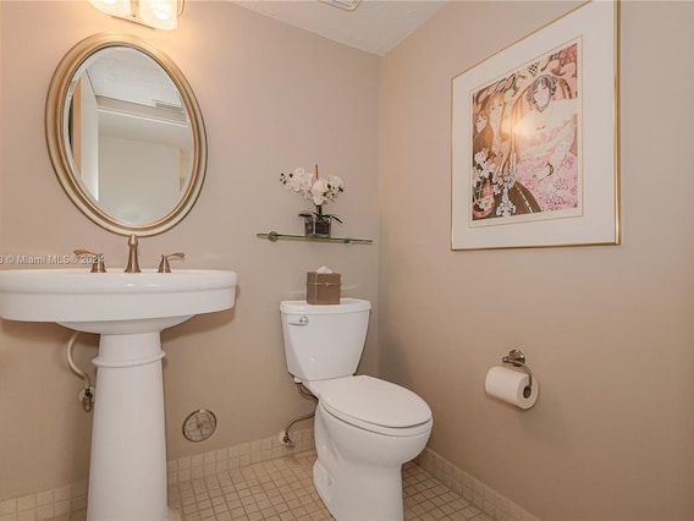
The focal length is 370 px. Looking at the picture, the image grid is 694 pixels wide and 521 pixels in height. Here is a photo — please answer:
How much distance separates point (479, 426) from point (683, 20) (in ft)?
4.76

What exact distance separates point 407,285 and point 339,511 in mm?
1010

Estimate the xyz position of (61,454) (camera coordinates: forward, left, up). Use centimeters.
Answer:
(139, 108, -73)

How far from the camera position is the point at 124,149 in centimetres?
150

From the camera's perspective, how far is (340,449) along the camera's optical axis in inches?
53.2

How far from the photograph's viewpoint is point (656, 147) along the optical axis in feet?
3.45

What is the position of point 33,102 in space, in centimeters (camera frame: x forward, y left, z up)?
(134, 115, 58)

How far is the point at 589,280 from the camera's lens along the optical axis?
1.19 meters

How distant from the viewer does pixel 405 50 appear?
194 cm

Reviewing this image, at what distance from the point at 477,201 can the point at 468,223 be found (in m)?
0.10

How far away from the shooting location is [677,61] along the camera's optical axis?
102cm

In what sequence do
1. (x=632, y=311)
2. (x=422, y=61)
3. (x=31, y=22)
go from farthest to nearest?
1. (x=422, y=61)
2. (x=31, y=22)
3. (x=632, y=311)

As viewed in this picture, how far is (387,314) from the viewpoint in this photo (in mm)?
2025

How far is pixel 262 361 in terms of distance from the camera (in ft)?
5.84

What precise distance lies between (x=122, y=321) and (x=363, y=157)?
1448mm

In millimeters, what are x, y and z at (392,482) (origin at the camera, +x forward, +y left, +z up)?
(1315, -159, -776)

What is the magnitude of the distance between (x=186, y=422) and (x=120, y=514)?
1.57 feet

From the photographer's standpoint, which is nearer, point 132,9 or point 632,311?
point 632,311

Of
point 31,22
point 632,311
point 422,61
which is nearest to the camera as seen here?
point 632,311

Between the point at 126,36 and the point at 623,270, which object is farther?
the point at 126,36

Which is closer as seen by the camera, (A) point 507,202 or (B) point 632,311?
(B) point 632,311

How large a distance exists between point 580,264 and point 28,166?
6.36ft

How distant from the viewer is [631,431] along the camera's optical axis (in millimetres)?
1106
